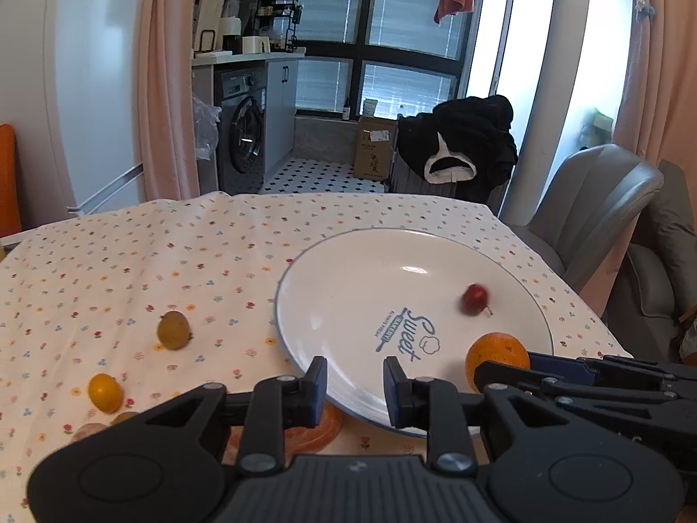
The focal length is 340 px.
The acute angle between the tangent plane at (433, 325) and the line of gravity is 88°.
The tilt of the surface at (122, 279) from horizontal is 0°.
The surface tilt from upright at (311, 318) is 51°.
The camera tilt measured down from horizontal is 35°.
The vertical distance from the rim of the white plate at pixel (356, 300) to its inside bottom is 3.3 cm.
